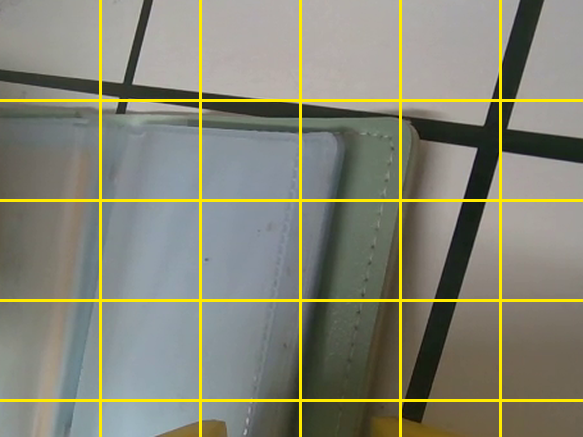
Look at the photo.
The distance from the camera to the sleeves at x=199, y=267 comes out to 11 centimeters.
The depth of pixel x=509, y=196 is 9 centimeters.
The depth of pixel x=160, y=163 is 12 centimeters.
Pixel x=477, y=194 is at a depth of 9 centimeters.
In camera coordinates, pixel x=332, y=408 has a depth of 9 centimeters.
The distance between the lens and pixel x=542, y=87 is 9 centimeters.
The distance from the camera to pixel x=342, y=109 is 11 centimeters.
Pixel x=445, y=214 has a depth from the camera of 9 centimeters.
